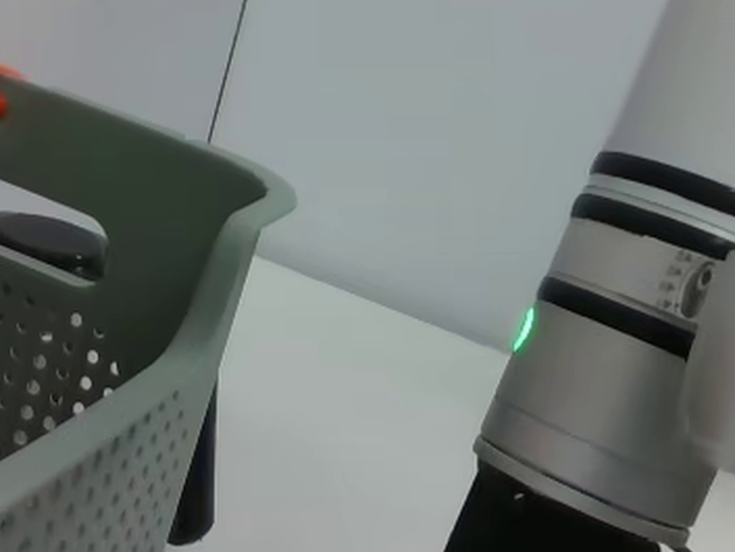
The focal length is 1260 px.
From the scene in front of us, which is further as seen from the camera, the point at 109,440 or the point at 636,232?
the point at 636,232

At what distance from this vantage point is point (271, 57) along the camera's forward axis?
0.95m

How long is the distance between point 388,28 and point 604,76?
15.8 centimetres

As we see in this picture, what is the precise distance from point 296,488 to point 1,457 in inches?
7.81

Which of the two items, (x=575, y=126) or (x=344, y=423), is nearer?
(x=344, y=423)

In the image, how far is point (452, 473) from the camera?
27.35 inches

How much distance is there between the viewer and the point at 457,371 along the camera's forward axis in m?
0.85

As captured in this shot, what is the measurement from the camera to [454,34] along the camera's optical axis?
0.90 m

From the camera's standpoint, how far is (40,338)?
0.45 m

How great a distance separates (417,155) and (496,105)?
0.07 meters

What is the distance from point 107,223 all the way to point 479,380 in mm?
454

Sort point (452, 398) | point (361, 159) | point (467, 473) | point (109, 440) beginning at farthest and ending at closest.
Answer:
point (361, 159)
point (452, 398)
point (467, 473)
point (109, 440)

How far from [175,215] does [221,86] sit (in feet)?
1.84

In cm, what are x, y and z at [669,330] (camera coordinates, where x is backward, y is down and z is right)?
(-32.6, 1.4, 7.6)

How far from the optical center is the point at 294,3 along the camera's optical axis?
3.064 feet

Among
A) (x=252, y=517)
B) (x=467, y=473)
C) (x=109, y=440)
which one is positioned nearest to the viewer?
(x=109, y=440)

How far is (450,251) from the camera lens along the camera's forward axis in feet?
3.07

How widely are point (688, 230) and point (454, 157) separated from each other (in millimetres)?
600

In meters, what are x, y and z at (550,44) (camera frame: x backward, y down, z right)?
(-0.886, -0.161, 0.127)

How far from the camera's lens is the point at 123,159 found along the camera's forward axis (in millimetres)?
425

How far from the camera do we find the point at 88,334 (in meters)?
0.44

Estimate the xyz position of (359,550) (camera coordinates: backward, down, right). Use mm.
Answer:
(-585, 126, -4)

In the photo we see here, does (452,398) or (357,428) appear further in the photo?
(452,398)
